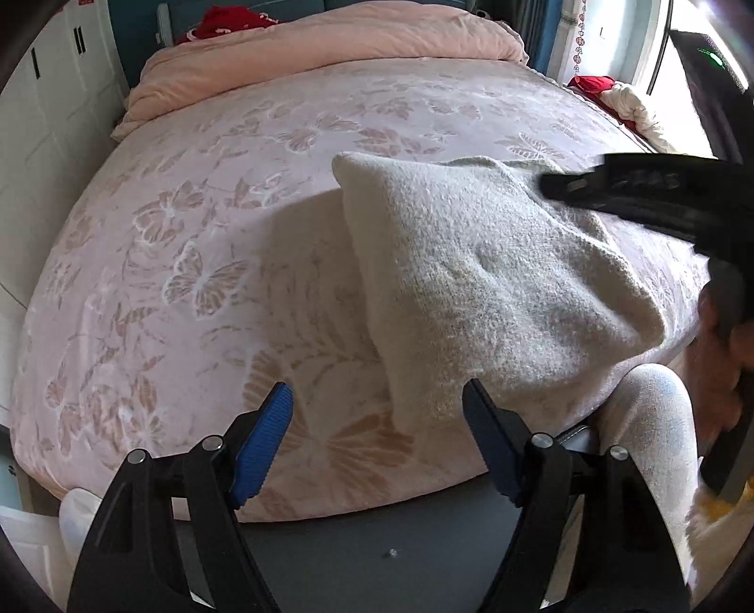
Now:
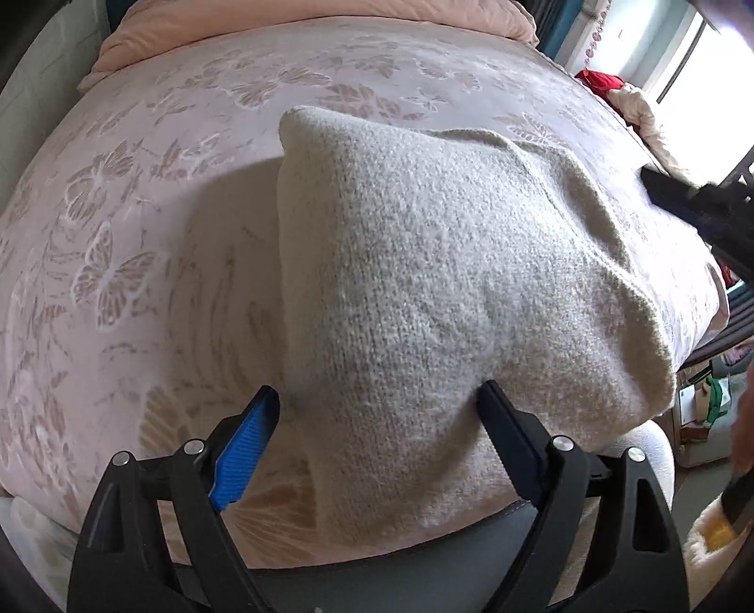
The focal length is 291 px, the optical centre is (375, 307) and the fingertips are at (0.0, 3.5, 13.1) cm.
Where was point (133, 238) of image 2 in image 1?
[222, 252]
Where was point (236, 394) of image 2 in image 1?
[331, 348]
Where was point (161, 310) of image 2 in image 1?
[260, 299]
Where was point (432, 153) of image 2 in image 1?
[441, 176]
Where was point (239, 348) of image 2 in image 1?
[331, 316]
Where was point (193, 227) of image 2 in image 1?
[278, 240]
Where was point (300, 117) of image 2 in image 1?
[347, 161]
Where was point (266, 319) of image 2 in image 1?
[349, 295]
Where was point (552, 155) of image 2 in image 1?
[533, 166]
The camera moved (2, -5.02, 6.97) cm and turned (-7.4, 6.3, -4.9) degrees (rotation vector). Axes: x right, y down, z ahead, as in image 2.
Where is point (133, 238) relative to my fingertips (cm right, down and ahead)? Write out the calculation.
Match in image 1: (222, 252)
Lens distortion: too large to triangulate
Depth ~ 17.5 cm
Right of the camera ~ -20.3 cm
Down from the camera ~ -5.7 cm
Offset = (right, down, depth) - fingertips = (-20.3, -5.7, 17.5) - (0.0, 3.5, 13.1) = (-20.3, -9.2, 4.4) cm
Between the fingers? no
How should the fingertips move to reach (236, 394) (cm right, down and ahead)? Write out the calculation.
Match in image 1: (331, 348)
Lens distortion: too large to triangulate
Depth ~ 14.5 cm
Right of the camera ~ -7.8 cm
Down from the camera ~ 4.9 cm
Offset = (right, down, depth) - fingertips = (-7.8, 4.9, 14.5) - (0.0, 3.5, 13.1) = (-7.8, 1.4, 1.4) cm
Between the fingers? no
